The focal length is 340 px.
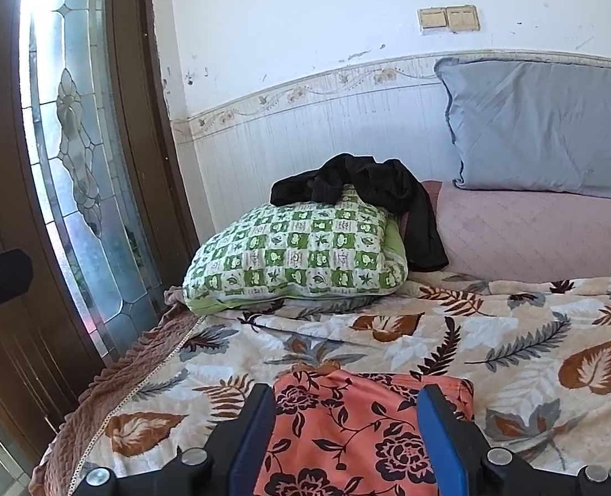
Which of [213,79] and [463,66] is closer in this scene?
[463,66]

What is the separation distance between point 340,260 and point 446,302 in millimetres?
234

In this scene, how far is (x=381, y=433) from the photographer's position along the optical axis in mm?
338

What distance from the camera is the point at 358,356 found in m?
0.558

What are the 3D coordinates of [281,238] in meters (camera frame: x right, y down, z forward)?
(-0.051, -0.020, 0.728)

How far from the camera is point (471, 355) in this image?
493 millimetres

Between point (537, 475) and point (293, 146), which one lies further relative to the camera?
point (293, 146)

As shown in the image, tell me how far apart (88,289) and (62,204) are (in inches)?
11.09

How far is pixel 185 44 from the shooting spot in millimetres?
1178

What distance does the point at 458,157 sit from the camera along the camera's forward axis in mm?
882

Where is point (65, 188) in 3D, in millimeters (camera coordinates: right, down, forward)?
(-750, -213, 867)

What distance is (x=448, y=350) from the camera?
51.9 cm

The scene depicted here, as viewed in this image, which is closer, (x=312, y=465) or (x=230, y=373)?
(x=312, y=465)

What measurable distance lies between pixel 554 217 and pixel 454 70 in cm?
45.7

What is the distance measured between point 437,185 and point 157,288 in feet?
3.322

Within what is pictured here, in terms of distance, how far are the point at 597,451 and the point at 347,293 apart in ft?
1.780

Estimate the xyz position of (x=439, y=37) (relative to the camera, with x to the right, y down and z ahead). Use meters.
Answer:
(0.360, -0.635, 0.807)

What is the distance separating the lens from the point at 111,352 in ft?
3.209

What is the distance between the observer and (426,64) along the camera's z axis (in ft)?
2.798

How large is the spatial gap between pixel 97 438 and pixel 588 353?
0.846 m

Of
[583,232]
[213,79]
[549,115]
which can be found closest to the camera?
[583,232]

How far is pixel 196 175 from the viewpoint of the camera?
134.8cm

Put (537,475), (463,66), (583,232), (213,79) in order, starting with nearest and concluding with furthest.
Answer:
(537,475) → (583,232) → (463,66) → (213,79)
